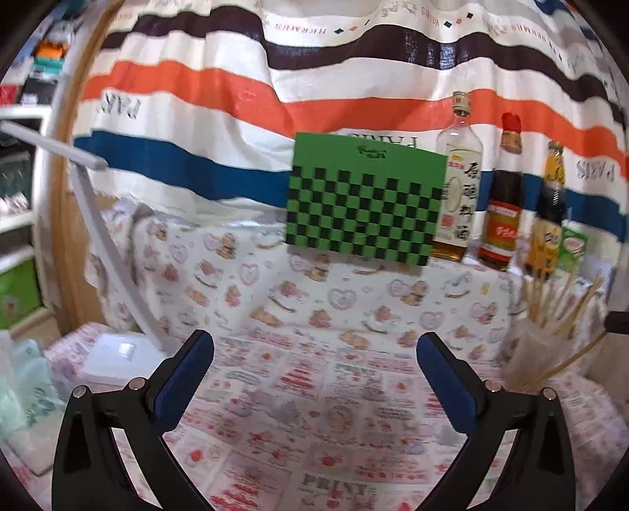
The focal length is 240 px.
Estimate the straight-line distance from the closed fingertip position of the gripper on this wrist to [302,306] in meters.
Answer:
0.193

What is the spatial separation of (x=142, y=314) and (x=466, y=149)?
17.17 inches

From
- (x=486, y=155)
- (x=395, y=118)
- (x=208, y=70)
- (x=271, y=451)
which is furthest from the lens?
(x=395, y=118)

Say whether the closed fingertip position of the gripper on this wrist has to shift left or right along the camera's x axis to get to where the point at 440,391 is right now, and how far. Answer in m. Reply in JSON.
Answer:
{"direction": "right", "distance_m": 0.051}

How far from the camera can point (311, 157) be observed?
0.244 meters

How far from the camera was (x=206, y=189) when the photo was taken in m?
0.320

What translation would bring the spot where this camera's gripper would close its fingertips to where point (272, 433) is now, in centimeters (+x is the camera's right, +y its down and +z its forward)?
(-3.7, 12.1, 4.7)

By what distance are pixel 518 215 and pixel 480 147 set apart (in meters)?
0.116

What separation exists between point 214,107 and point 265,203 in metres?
0.166

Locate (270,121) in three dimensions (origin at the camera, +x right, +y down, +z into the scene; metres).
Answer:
(-0.059, -0.197, 0.293)

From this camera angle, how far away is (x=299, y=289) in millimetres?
315

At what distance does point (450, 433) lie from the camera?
17.5 centimetres

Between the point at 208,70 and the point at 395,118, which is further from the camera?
the point at 395,118

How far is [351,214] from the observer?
0.257 meters

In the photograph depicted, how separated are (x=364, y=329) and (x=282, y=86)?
369 millimetres

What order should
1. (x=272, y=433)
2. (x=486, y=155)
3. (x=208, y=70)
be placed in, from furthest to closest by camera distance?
(x=486, y=155) > (x=208, y=70) > (x=272, y=433)

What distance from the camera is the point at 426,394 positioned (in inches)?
9.44

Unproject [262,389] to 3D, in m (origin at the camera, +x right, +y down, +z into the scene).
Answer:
(-0.055, 0.137, 0.232)

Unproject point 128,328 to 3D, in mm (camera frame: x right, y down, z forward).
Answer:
(-367, 131, 365)

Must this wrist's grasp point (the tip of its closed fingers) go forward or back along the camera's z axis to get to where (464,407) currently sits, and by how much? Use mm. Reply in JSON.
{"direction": "back", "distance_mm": 72}

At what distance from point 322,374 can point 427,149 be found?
1.229ft

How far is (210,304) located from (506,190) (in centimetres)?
48.5

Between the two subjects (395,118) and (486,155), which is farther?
(395,118)

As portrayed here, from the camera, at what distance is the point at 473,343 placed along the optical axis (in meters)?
0.298

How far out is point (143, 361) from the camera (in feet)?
0.677

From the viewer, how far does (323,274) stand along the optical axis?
0.304 m

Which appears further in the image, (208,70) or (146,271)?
(146,271)
